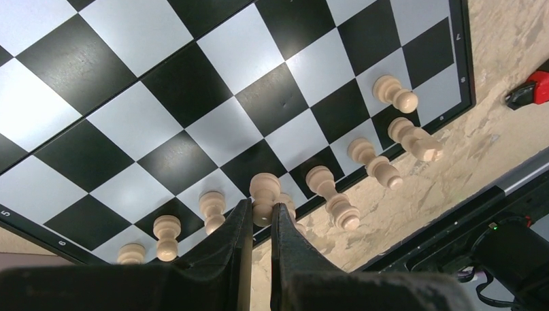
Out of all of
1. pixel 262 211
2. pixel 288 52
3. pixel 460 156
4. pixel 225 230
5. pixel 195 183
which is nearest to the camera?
pixel 225 230

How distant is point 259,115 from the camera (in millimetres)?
164

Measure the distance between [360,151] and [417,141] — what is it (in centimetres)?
3.4

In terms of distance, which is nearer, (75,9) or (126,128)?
(75,9)

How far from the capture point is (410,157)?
243mm

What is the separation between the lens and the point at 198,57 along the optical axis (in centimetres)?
13.9

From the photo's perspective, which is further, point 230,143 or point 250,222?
point 230,143

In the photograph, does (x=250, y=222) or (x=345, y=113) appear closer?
(x=250, y=222)

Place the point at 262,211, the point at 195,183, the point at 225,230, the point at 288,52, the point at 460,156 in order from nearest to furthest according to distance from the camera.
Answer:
the point at 225,230 → the point at 262,211 → the point at 288,52 → the point at 195,183 → the point at 460,156

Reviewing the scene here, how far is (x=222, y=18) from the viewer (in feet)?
0.437

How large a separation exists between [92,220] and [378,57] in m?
0.189

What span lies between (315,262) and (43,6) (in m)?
0.136

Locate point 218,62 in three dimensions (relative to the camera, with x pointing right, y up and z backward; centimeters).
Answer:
(-2.7, 4.5, -14.3)

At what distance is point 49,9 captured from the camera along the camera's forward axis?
11.4 centimetres

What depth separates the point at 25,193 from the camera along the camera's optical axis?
0.491ft

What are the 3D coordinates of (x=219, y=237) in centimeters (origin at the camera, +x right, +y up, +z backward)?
(-1.7, -2.6, -9.3)

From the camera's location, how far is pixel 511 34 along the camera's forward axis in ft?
0.677

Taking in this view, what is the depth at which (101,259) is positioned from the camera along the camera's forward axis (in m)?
0.185

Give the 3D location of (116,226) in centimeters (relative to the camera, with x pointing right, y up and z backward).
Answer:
(-9.4, -4.2, -17.5)

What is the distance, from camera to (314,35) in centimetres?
14.9

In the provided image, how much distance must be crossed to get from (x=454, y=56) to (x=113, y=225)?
0.233m

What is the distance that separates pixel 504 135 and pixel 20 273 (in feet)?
1.097

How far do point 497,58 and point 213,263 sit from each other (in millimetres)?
250
